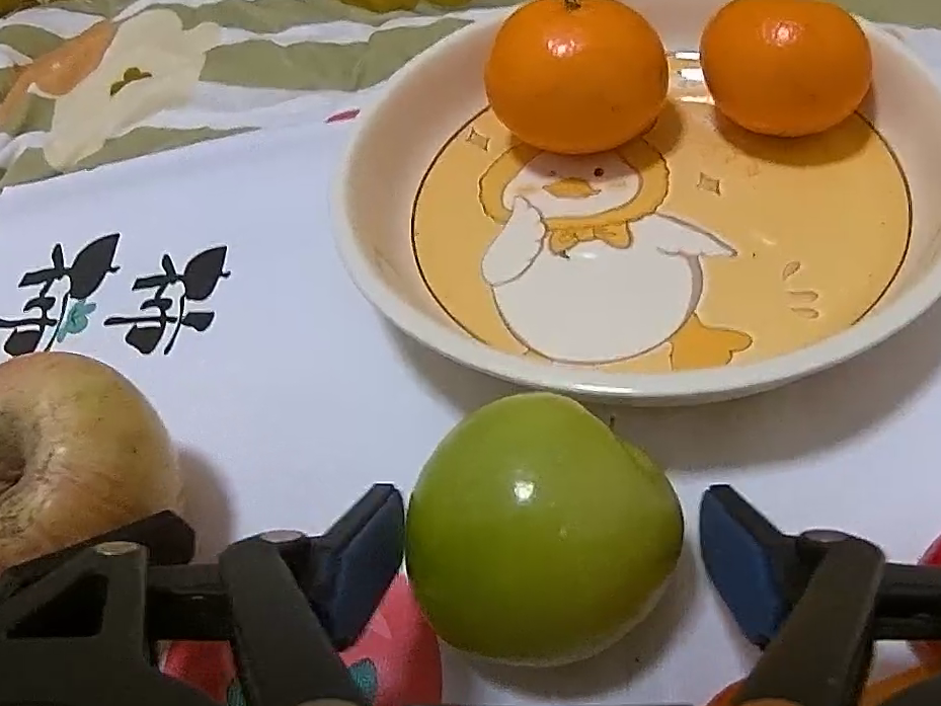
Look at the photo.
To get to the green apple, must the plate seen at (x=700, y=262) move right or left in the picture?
Left
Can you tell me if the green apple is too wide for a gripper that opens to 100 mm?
No
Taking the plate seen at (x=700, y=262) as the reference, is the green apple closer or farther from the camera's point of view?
Closer
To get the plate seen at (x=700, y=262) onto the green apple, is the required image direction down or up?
Down
